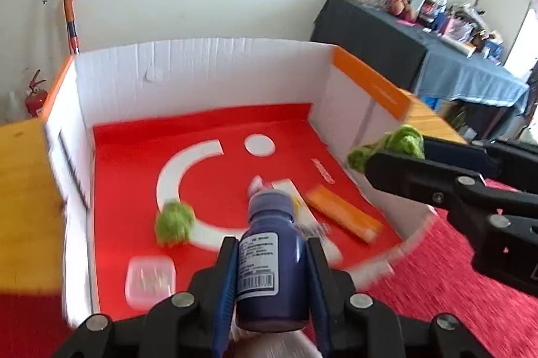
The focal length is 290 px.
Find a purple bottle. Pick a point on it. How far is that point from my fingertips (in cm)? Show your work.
Where the fingertips would meet: at (270, 248), depth ≈ 13.1 cm
Purple bottle: at (272, 274), depth ≈ 9.7 cm
Ahead = object depth - fingertip depth = 9.7 - 13.1 = -3.4 cm
Right of the fingertips ≈ 0.1 cm
Down from the fingertips ≈ 0.1 cm
Total distance = √(ahead² + right² + down²) = √((-3.4)² + 0.1² + 0.1²) = 3.4 cm
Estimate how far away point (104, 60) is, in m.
0.22
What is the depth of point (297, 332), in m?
0.17
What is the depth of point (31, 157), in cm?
25.2
